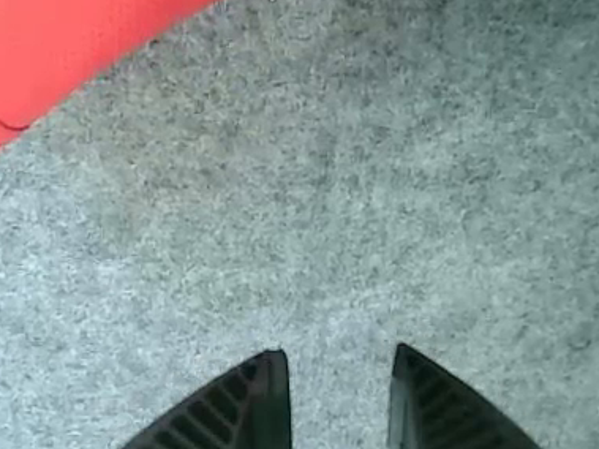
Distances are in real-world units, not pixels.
range point (x=108, y=122) to point (x=441, y=57):
9.2 cm
Euclidean distance point (x=75, y=334) to point (x=65, y=132):
6.3 cm
viewer distance to point (x=378, y=19):
18.8 cm
distance camera to point (x=441, y=57):
19.1 cm
estimated 3D distance, point (x=378, y=19) to point (x=440, y=155):
4.1 cm
point (x=65, y=132) distance from lens:
20.1 cm
depth of point (x=75, y=334):
22.1 cm
